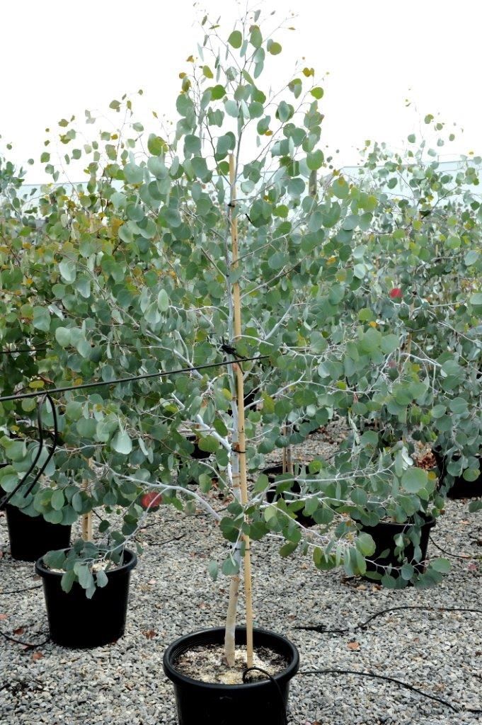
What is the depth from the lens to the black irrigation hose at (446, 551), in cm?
380.7
